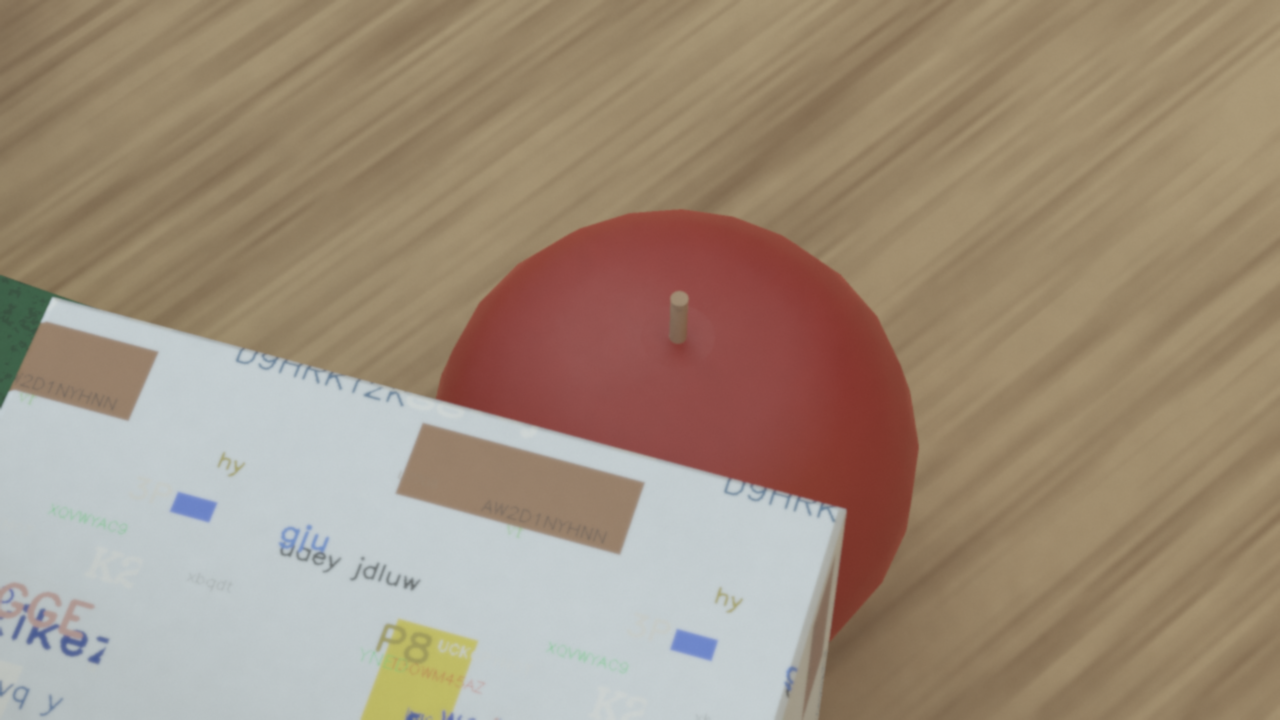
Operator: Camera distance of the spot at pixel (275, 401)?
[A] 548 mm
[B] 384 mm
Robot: B
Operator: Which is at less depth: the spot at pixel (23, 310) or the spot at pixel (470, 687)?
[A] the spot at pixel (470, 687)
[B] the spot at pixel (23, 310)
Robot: A
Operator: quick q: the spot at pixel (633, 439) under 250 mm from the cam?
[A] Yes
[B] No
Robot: B
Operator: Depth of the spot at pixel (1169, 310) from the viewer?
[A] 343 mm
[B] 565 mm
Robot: B
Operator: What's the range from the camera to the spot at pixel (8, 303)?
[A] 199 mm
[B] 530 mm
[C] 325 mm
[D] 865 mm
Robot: B
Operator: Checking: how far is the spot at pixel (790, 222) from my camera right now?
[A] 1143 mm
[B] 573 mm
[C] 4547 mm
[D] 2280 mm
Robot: B
